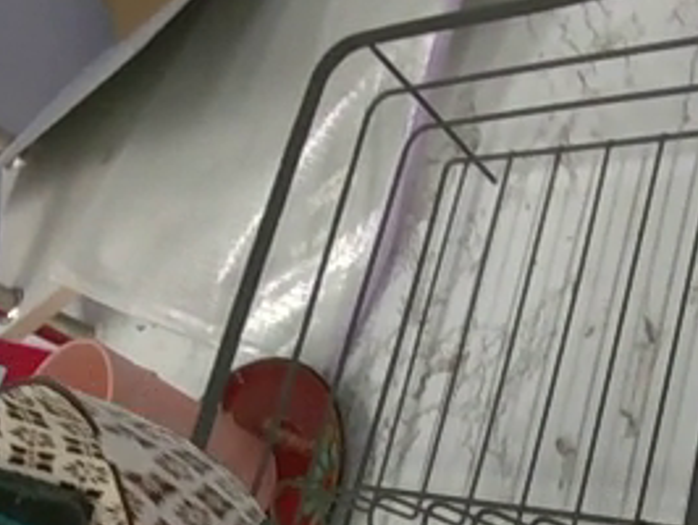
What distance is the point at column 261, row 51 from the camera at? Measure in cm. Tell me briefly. The point at column 261, row 51 lies at roughly 69.3 cm from the camera.
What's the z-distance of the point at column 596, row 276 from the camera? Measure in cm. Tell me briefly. From the lens, the point at column 596, row 276 is about 51.4 cm away.
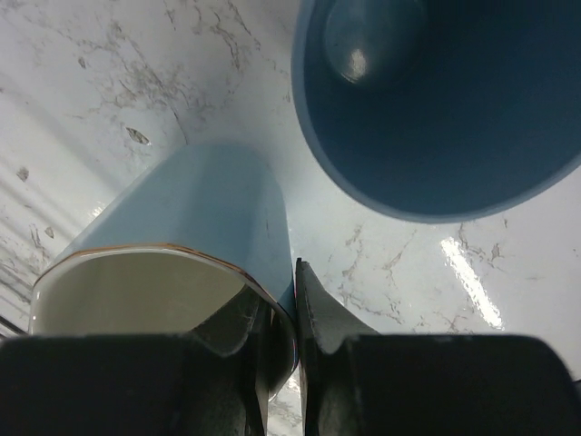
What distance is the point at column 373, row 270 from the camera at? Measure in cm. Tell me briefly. The point at column 373, row 270 lies at roughly 23.6 cm from the camera.
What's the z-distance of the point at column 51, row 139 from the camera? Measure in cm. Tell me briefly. From the lens, the point at column 51, row 139 is about 19.1 cm away.
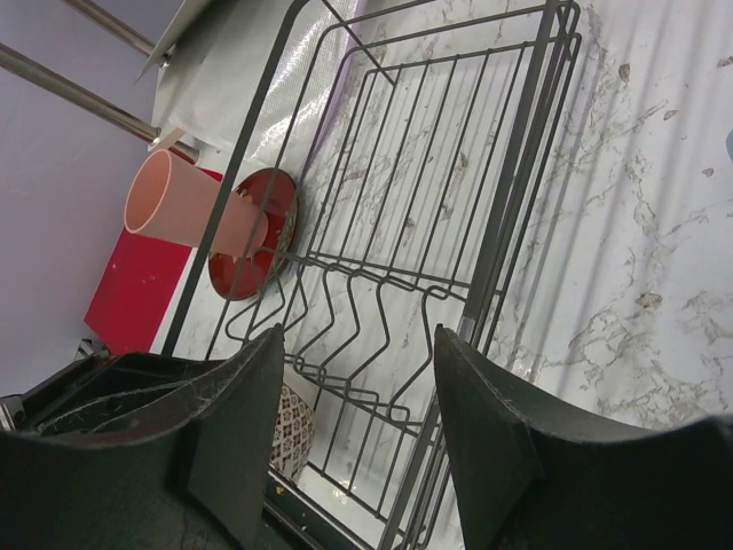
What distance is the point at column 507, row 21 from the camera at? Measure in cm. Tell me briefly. The point at column 507, row 21 lies at roughly 38.5 cm from the camera.
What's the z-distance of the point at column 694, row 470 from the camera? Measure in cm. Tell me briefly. From the lens, the point at column 694, row 470 is about 3.8 cm away.
